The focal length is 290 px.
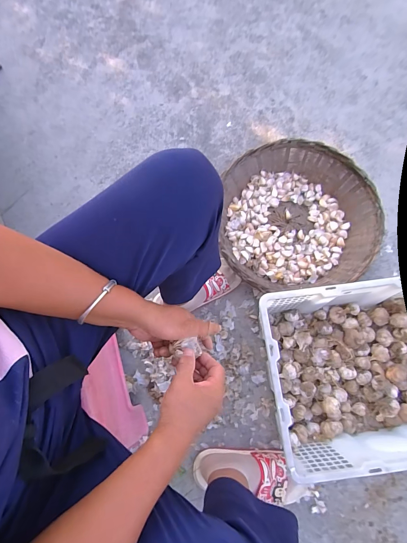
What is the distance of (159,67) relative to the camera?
1032mm

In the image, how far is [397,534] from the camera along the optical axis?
63.2 cm

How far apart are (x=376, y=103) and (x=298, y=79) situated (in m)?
0.280

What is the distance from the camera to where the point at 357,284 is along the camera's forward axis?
2.046 ft

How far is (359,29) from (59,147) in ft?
4.087

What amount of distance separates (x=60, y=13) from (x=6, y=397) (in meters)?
1.423

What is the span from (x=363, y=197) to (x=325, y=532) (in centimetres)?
81.8

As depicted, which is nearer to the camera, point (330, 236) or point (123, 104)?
point (330, 236)

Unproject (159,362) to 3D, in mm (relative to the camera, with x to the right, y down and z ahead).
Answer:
(-111, 229, 723)

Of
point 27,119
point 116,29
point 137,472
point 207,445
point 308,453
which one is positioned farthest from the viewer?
point 116,29

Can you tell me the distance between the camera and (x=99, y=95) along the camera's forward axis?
0.984m

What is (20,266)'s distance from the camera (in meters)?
0.296

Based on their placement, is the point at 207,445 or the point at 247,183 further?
the point at 247,183

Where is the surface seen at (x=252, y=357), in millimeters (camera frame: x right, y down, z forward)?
(125, 218, 730)

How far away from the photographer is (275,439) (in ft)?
2.221

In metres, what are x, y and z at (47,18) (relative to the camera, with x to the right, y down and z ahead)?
(-0.581, -0.938, 1.065)

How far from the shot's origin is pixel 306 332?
0.716 meters

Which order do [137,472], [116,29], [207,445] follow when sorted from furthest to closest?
1. [116,29]
2. [207,445]
3. [137,472]

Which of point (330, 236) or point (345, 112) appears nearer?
point (330, 236)

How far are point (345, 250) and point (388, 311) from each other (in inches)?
7.49

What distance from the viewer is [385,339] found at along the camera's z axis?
71.6cm

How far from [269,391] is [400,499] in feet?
1.192

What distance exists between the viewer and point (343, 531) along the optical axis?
2.075 feet
